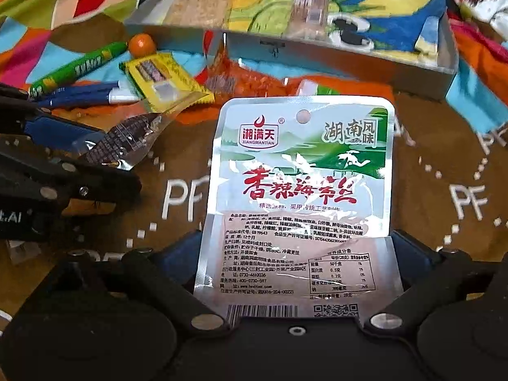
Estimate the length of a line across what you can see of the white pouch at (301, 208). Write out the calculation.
Physical size ~ 9.0 cm
Edge pixels: (206, 210), (390, 207)
Size in pixels = sqrt((390 - 206)**2 + (210 - 207)**2) = 184 px
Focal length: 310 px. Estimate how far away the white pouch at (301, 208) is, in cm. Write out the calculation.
Distance from the camera = focal length * physical size / size in pixels = 310 * 9.0 / 184 = 15.2 cm
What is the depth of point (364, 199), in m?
0.144
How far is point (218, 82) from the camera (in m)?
0.233
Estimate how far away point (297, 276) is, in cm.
12.2
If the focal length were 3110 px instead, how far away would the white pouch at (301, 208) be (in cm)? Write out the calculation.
Distance from the camera = focal length * physical size / size in pixels = 3110 * 9.0 / 184 = 152.1 cm
